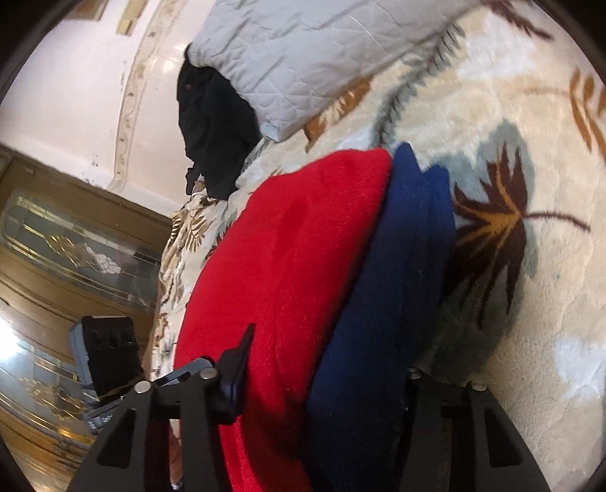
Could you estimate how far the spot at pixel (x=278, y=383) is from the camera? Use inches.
3.0in.

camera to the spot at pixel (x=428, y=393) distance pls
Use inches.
2.6in.

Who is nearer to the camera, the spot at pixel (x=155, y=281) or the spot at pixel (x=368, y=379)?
The spot at pixel (x=368, y=379).

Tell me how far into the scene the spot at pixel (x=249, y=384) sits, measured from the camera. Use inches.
3.1in.

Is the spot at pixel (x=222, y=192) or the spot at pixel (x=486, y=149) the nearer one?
The spot at pixel (x=486, y=149).

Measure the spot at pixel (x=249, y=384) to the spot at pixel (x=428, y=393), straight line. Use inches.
2.6in.

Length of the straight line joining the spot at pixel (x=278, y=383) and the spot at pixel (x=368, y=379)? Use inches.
1.3in.

